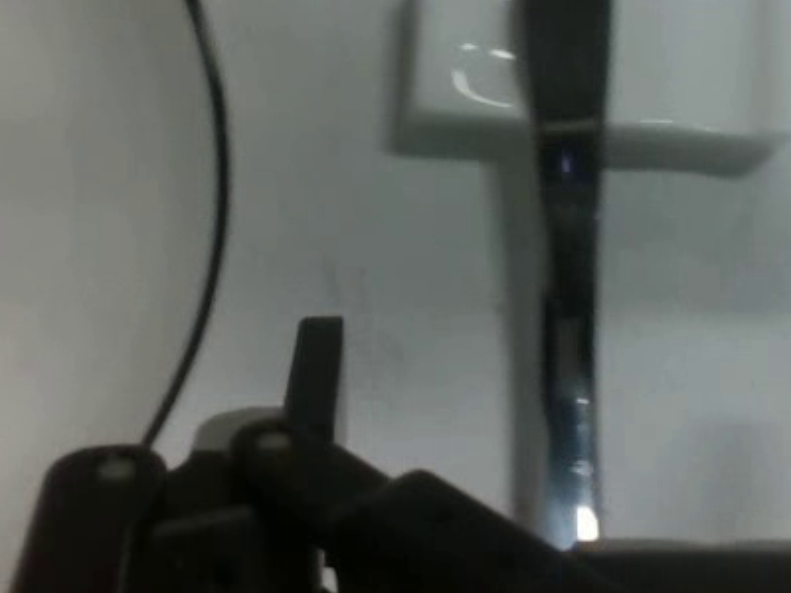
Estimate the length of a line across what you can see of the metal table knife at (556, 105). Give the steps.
Physical size ≈ 1.3 cm
Edges: (531, 105), (604, 107)
Size in the image = √((604 - 531)² + (107 - 105)²) = 73 px
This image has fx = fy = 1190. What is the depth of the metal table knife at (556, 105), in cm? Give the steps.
Depth = focal length × physical size / size in the image = 1190 × 1.3 / 73 = 21.2 cm
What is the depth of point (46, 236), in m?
0.222
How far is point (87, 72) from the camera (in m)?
0.224
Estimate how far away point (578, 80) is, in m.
0.213
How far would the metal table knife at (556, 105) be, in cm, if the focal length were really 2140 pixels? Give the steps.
Depth = focal length × physical size / size in the image = 2140 × 1.3 / 73 = 38.1 cm
